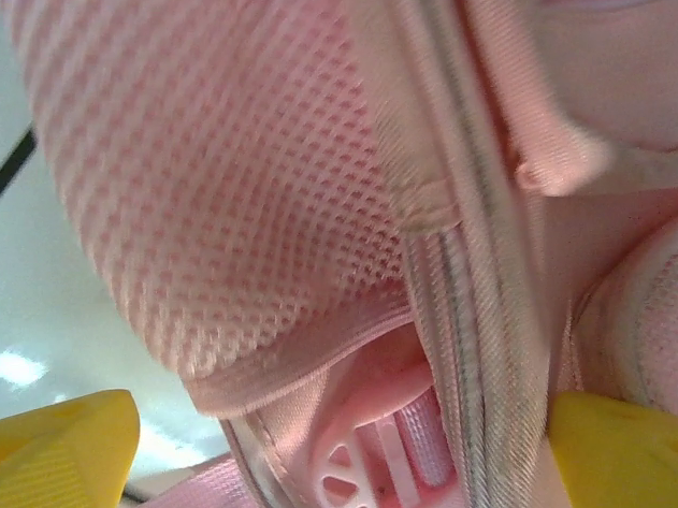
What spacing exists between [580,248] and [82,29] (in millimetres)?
107

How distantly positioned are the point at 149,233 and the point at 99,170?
0.014m

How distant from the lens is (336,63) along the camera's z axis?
8.2cm

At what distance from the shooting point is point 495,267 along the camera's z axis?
0.264ft

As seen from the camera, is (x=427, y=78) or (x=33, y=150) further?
(x=33, y=150)

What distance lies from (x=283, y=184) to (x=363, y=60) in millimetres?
28

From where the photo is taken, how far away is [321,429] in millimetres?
100

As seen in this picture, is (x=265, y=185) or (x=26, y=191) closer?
(x=265, y=185)

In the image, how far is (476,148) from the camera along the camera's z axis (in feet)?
0.256

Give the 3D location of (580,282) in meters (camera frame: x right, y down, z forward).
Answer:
(0.055, 0.007, 0.096)

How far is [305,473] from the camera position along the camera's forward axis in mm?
103

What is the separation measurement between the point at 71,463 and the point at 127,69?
6.9 cm

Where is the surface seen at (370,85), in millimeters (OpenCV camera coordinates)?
(6, -32, 81)

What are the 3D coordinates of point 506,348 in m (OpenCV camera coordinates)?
(0.032, 0.018, 0.082)

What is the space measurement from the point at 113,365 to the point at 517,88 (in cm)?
12.0

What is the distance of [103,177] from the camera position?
0.075 metres

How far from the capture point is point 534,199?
8.6 cm

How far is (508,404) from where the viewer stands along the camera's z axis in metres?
0.084

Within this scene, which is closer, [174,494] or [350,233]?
[350,233]

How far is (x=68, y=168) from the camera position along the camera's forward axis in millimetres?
74
